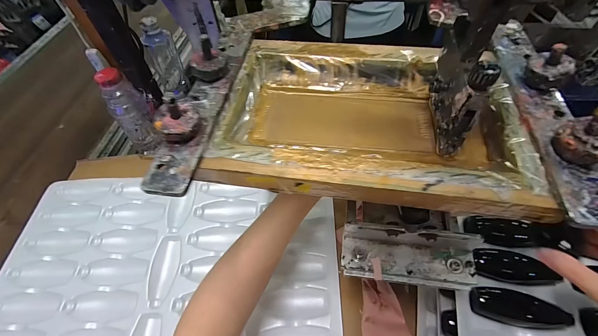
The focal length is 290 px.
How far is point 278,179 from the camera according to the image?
206 mm

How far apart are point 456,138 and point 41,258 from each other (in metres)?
0.630

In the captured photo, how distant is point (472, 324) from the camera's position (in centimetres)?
35.0

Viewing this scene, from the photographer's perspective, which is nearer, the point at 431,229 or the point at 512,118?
the point at 512,118

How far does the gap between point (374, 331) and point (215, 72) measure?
38.4 centimetres

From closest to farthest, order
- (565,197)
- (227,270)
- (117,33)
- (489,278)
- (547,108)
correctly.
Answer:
(565,197) < (547,108) < (227,270) < (489,278) < (117,33)

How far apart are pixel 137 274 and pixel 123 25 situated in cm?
39.7

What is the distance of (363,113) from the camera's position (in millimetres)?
262

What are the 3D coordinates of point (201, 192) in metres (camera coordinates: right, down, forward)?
(-0.181, 0.046, 0.543)

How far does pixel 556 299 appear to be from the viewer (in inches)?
13.90

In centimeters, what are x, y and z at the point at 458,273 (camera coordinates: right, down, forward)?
(16.9, 11.2, 30.9)

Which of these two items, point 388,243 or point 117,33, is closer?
point 388,243

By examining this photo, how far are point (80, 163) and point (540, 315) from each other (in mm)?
844

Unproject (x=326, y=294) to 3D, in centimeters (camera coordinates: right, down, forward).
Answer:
(4.0, 18.6, 43.0)

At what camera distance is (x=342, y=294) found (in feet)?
1.437

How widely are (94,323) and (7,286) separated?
0.170 m

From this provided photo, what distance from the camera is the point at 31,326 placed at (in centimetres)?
42.5

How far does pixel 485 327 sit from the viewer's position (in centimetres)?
34.9

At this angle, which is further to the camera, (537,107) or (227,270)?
(227,270)

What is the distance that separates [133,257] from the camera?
47.7 cm

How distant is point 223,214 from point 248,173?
0.332 meters

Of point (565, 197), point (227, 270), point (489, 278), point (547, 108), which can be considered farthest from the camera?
point (489, 278)

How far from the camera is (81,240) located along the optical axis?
1.635 ft
